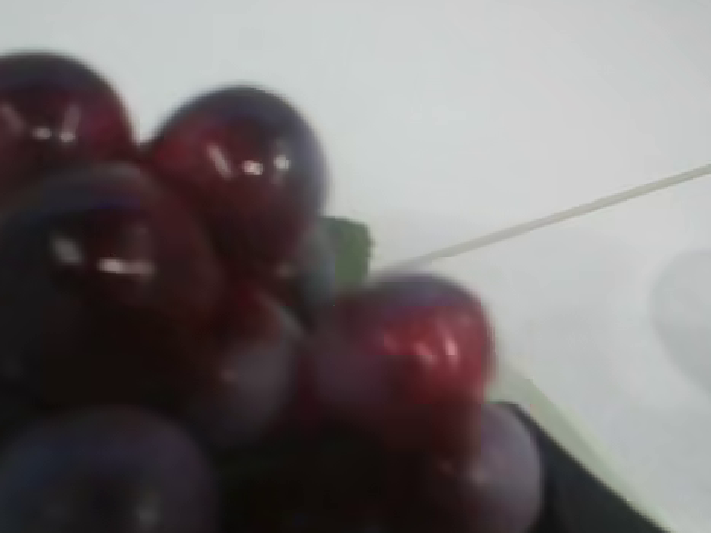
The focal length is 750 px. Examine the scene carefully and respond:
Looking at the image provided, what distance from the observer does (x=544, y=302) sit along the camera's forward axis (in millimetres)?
294

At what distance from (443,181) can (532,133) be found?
2.30 inches

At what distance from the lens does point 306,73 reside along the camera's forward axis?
0.375 m

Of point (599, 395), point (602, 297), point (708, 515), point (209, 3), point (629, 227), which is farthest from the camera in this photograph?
point (209, 3)

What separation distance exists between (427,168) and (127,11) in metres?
0.189

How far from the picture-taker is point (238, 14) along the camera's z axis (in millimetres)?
403

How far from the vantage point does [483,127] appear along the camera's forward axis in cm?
36.0

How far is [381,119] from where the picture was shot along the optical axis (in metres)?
0.357

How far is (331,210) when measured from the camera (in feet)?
1.032

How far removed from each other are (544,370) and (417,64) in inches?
7.30

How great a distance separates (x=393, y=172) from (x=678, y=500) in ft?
0.556

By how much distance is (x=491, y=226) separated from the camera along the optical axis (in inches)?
12.53

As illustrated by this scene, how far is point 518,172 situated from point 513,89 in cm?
6.2

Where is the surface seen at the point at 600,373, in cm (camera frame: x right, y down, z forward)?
(8.9, 3.9, 27.6)

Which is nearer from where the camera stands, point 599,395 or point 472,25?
point 599,395

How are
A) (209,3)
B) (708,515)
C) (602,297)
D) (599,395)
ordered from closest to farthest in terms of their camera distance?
(708,515), (599,395), (602,297), (209,3)

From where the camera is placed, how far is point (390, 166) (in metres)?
0.336

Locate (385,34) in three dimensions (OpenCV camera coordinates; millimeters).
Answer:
(16, -125, 404)

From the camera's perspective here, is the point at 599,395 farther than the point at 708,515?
Yes

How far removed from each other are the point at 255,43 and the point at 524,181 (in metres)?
0.158

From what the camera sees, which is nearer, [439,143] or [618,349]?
[618,349]

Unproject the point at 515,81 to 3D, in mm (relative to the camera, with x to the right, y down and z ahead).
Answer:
(82, -95, 385)

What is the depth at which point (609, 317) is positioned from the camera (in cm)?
29.3
